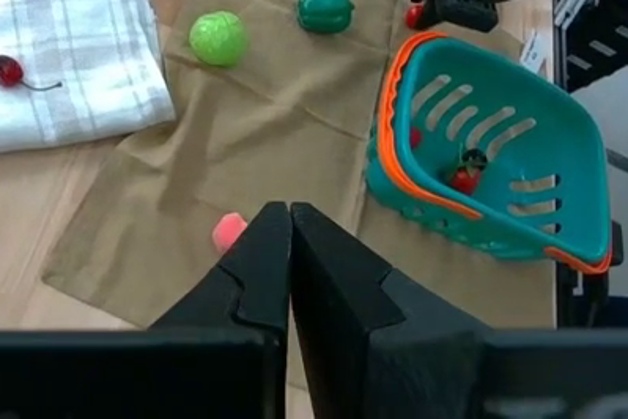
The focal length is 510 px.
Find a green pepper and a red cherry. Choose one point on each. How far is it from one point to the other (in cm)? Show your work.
Green pepper: pixel (326, 8), depth: about 50.5 cm
Red cherry: pixel (7, 71), depth: about 37.6 cm
Offset across the image: about 26.8 cm
Depth offset = 50.5 - 37.6 = 12.9 cm
Distance = sqrt(offset across the image^2 + depth offset^2) = sqrt(26.8^2 + 12.9^2) = 29.7 cm
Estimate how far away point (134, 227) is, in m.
0.394
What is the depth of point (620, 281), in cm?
175.7
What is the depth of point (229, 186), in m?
0.435
